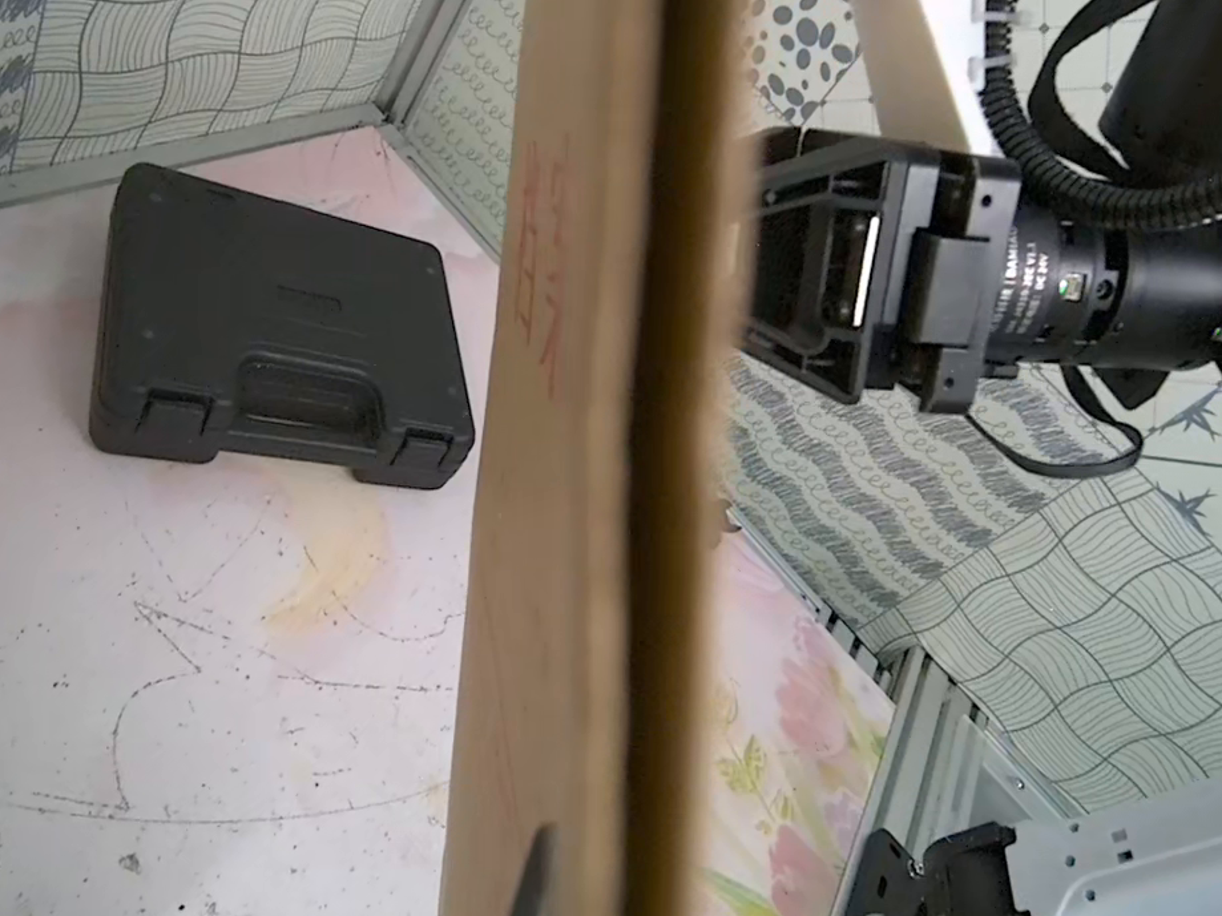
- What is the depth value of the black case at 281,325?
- 0.574 meters
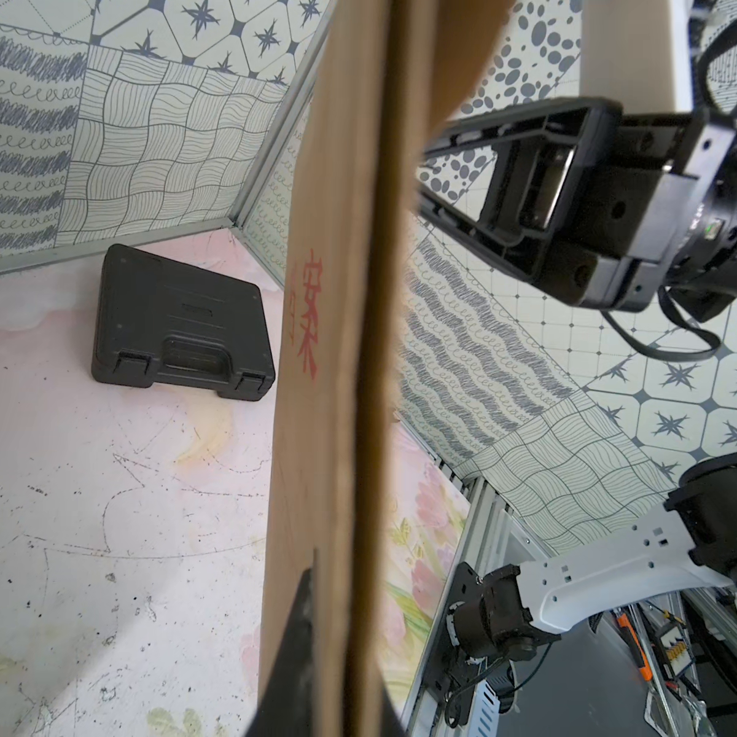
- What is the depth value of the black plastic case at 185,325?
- 0.554 meters
